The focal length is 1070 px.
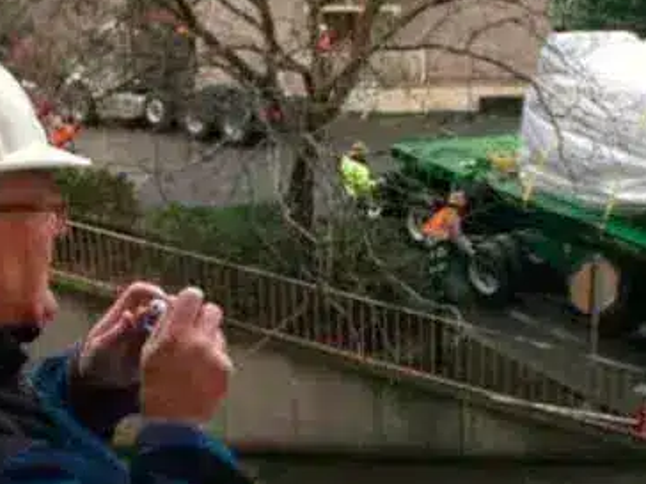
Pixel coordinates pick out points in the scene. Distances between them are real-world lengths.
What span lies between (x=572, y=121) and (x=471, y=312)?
244 cm

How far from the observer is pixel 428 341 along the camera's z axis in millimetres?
9089

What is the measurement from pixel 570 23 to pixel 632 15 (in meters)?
7.65

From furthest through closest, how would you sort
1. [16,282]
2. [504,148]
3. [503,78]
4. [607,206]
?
[503,78] → [504,148] → [607,206] → [16,282]

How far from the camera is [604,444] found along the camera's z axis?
896cm

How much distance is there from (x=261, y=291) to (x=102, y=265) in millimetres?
1622

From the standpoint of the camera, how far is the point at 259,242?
9.97 m

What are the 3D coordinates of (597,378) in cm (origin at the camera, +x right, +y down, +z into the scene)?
(250, 125, 965)

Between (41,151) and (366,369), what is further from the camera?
(366,369)

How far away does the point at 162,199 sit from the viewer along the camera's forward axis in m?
11.6

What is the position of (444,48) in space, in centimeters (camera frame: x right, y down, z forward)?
(108, -171, 947)

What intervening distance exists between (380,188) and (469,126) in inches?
335

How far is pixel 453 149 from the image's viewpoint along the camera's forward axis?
46.4ft

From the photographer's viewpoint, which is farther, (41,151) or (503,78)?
(503,78)

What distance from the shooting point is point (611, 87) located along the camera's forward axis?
11.1m

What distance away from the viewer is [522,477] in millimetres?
8936

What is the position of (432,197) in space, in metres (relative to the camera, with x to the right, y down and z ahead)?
(1.27, -0.51, 12.40)

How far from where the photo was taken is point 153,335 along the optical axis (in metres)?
1.50

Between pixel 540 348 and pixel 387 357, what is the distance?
2.52 metres

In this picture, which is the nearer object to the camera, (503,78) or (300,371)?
(300,371)

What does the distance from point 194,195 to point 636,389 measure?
5.49m

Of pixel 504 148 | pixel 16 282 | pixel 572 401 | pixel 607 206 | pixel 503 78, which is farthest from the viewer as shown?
pixel 503 78

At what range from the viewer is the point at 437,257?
1152 centimetres
